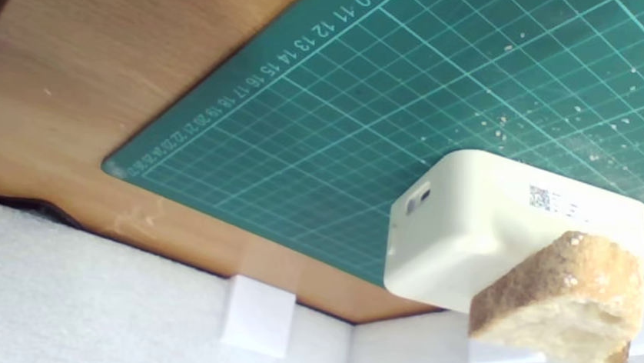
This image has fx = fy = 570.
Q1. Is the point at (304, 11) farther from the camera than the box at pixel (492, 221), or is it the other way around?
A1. The box at pixel (492, 221).

